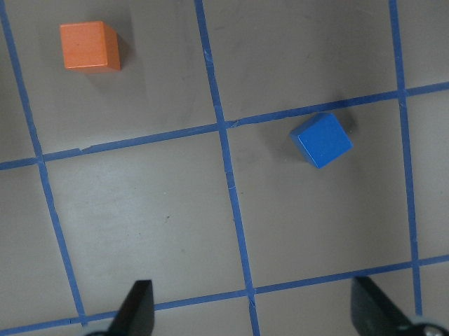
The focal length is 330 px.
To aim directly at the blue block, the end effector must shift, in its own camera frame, up.
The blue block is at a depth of 38.0 centimeters.
